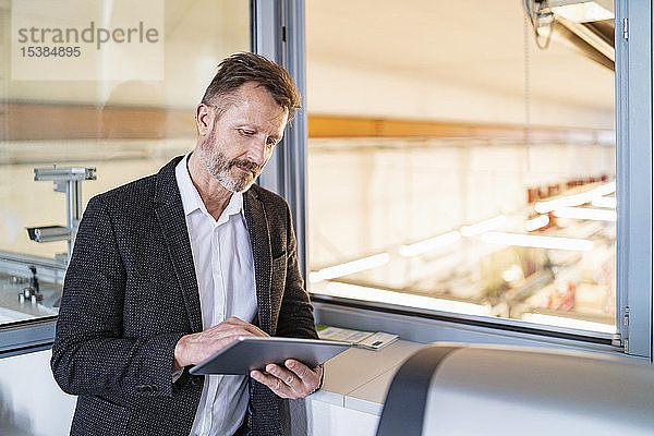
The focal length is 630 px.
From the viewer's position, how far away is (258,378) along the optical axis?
1.38 meters

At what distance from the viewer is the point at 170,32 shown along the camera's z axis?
203 cm

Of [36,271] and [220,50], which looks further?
[220,50]

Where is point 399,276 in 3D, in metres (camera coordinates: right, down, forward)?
(0.26, 0.21, 2.29)

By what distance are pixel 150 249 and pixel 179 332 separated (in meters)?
0.20

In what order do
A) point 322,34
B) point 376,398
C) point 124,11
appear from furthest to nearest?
point 322,34 → point 124,11 → point 376,398

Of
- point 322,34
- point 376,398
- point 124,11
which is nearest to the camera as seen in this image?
point 376,398

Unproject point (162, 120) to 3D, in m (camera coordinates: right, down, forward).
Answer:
(-0.53, -0.32, 2.04)

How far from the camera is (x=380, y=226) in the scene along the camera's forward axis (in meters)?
2.40

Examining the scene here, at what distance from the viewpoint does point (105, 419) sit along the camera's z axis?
53.7 inches

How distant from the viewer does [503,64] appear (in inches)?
76.0

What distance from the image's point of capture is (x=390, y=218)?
2.35 meters

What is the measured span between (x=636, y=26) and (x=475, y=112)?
1.89ft

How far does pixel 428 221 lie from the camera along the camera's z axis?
221 cm

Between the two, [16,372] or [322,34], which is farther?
[322,34]

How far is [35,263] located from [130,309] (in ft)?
1.68

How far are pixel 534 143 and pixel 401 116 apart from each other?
537mm

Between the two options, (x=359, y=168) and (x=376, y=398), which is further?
(x=359, y=168)

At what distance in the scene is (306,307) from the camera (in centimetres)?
174

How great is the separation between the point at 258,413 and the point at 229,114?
740 millimetres

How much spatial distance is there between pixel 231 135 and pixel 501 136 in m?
0.91

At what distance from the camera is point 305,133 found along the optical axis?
229cm

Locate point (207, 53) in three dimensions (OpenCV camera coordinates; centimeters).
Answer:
(-41, -57, 216)
